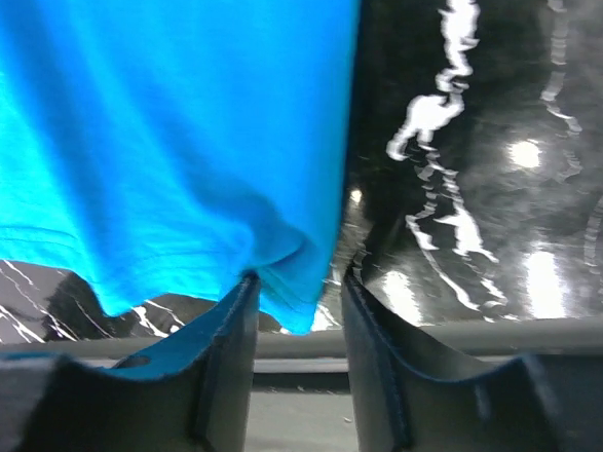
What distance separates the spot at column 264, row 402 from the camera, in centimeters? 21.7 cm
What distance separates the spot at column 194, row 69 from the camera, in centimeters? 11.6 cm
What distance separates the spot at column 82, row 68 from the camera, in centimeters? 12.3 cm
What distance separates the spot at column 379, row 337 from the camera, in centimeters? 9.1 cm
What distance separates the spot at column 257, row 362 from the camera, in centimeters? 20.3 cm
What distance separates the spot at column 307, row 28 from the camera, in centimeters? 9.9 cm
